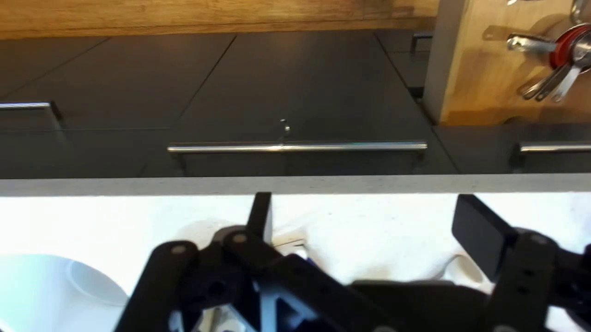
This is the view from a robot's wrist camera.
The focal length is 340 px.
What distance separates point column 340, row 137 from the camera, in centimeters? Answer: Roughly 51.7 cm from the viewpoint.
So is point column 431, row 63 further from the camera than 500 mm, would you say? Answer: Yes.
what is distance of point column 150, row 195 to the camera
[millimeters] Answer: About 393 mm from the camera.
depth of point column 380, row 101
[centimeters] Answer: Around 62.4 cm.
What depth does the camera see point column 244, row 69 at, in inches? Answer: It's roughly 31.3 in from the lens.
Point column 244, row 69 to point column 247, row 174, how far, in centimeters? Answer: Roughly 44.1 cm in a straight line.
